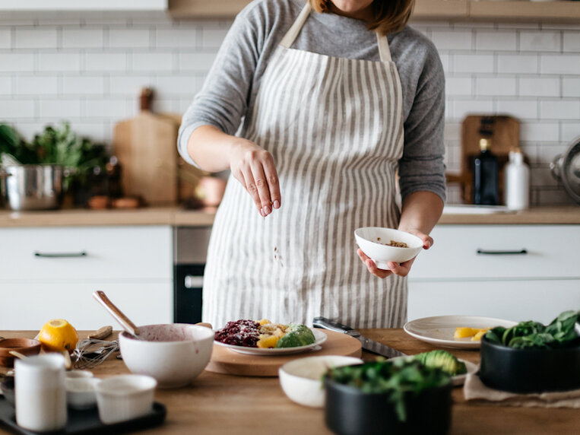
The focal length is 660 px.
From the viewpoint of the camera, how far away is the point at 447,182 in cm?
308

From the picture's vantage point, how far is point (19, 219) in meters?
2.45

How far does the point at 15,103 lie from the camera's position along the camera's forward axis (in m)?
3.05

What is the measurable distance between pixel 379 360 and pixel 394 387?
77 mm

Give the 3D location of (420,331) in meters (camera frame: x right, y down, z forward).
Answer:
(0.25, 0.22, 1.27)

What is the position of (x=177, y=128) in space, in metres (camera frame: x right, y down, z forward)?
(-0.52, -0.41, 3.06)

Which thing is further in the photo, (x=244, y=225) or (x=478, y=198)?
(x=478, y=198)

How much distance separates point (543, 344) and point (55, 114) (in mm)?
2680

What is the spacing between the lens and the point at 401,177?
1789 mm

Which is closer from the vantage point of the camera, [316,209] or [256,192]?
[256,192]

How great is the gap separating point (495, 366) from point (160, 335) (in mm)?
504

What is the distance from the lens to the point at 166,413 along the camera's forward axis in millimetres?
825

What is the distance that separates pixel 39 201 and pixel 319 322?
176cm

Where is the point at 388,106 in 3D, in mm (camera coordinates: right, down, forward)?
(244, -278, 1655)

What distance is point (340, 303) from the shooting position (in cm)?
160

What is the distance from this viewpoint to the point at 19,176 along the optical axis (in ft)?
8.81

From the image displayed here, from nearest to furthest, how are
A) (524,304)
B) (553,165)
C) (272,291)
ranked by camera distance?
(272,291) → (524,304) → (553,165)

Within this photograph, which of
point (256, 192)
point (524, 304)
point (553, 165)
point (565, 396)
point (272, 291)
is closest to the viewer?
point (565, 396)

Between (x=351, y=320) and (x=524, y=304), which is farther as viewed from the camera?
(x=524, y=304)

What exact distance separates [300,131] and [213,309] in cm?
49

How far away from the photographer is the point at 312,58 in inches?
64.0

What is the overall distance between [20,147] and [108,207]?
522 millimetres

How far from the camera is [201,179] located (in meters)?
2.91
